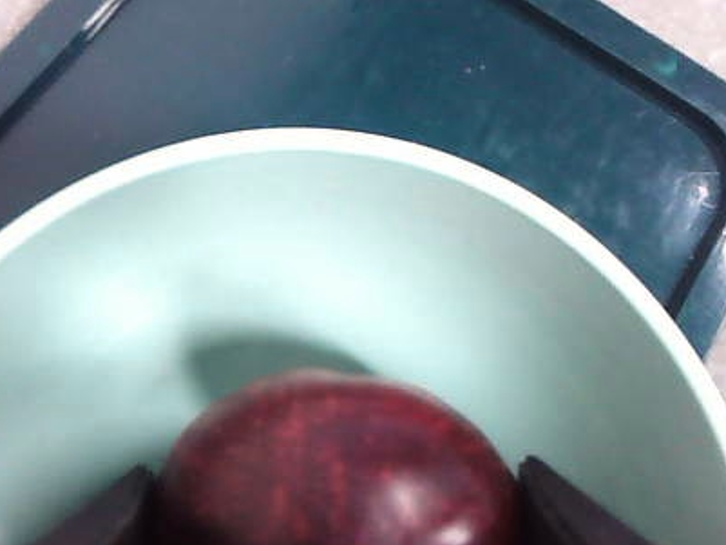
Q1. Pixel (270, 152) — depth?
A1. Roughly 0.126 m

Q2. Going by depth from the camera, is pixel (449, 205) the nearer one relative to pixel (250, 352)? Return a boolean.
A2. True

Q3. the pale green bowl at (93, 325) further from lens than pixel (238, 381)
Return a boolean.
A3. False

Q4. Check if pixel (219, 17) is closer to camera than pixel (254, 272). Return a boolean.
A4. False

Q5. does pixel (185, 176) exceed 0.17 m in distance from the camera
Return a boolean.
A5. False

Q6. How far would I have to move to get from pixel (219, 17) to the pale green bowl at (93, 325) in a straight line?
A6. Roughly 0.087 m

